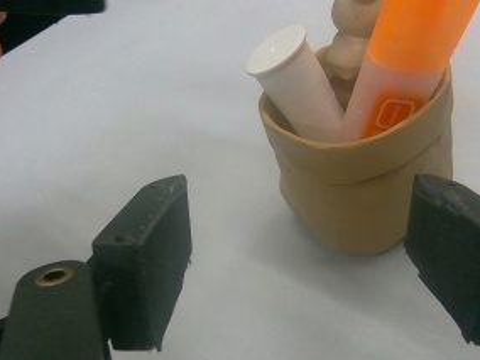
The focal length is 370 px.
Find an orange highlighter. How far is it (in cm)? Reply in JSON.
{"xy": [421, 26], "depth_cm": 11.1}
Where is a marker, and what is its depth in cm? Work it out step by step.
Pixel: (283, 63)
Edges: (274, 101), (325, 77)
Apparent size = sqrt((325 - 274)^2 + (101 - 77)^2) = 56 px
Physical size ≈ 2.2 cm
Distance = focal length * physical size / apparent size = 370 * 2.2 / 56 = 14.5 cm
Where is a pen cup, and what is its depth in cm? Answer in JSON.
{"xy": [343, 181], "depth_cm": 13.7}
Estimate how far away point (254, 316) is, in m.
0.17
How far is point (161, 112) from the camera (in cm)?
31.1
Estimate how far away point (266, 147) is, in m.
0.25
